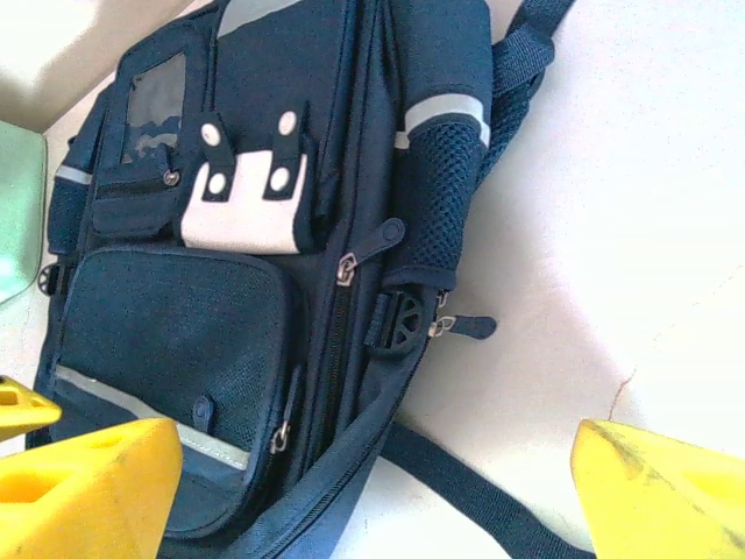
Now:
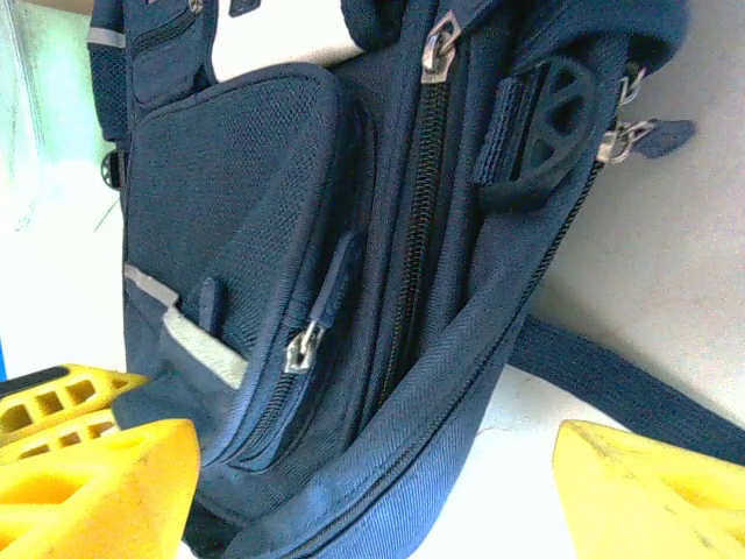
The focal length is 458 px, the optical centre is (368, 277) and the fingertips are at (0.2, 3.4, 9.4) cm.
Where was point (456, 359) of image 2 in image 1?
[358, 438]
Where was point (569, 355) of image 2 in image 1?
[416, 450]
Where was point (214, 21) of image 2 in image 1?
[187, 197]
